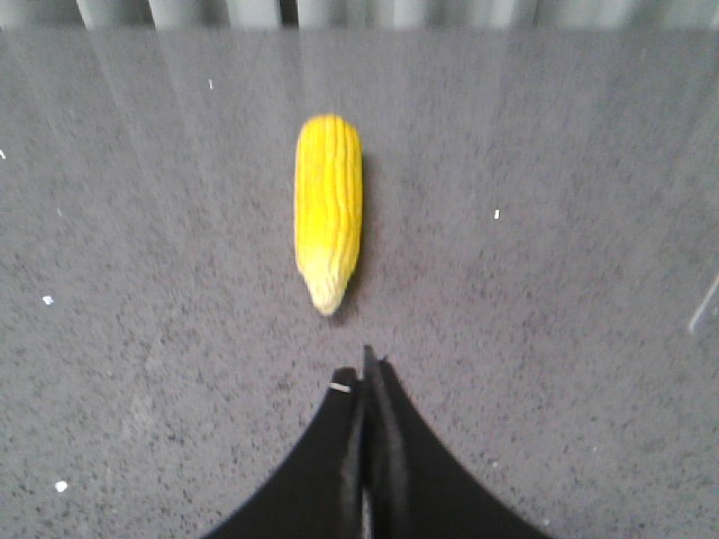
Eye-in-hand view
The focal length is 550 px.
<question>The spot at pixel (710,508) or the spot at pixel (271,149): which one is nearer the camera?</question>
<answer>the spot at pixel (710,508)</answer>
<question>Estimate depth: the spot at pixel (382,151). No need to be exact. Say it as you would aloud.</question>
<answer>forty-eight centimetres</answer>
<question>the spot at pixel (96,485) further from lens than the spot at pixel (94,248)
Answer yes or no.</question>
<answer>no</answer>
